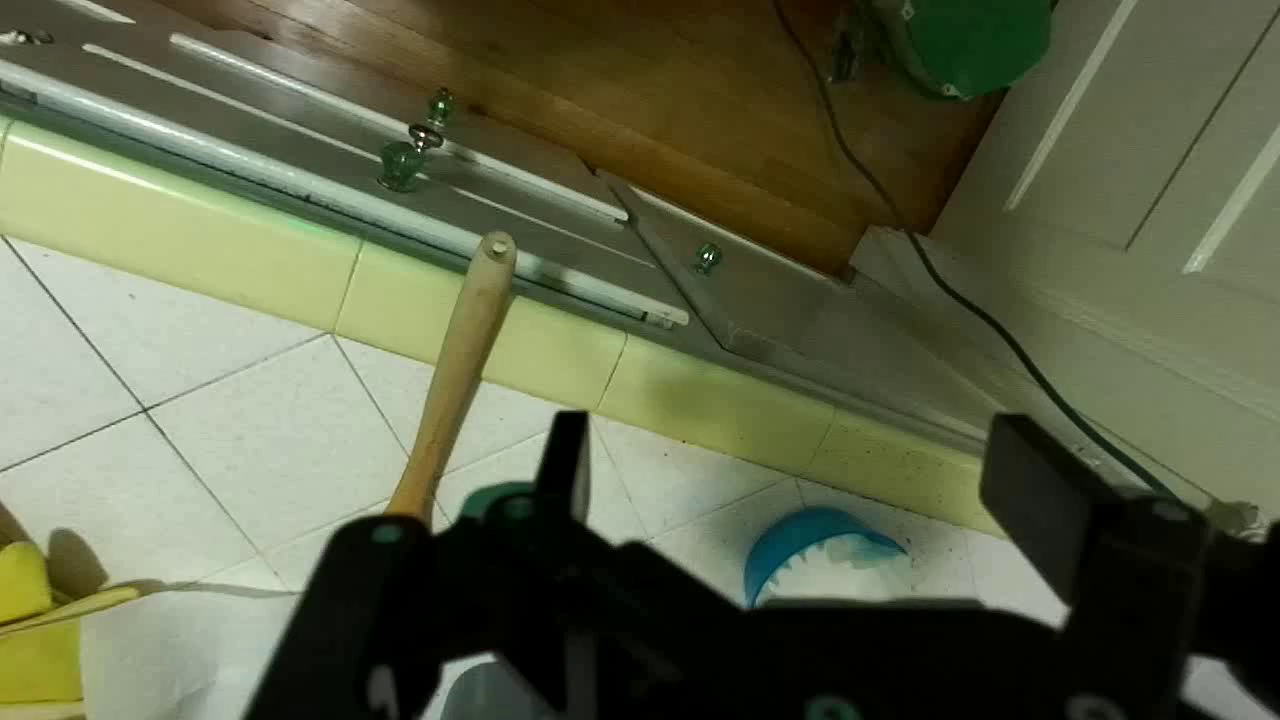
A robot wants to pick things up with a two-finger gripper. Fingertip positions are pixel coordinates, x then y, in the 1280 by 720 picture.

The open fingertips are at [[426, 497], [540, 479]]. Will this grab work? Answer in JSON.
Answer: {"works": false, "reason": "finger_hits_object"}

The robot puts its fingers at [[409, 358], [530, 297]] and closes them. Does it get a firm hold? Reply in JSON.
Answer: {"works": true}

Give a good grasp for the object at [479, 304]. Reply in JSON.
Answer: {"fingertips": [[415, 364], [489, 383]]}

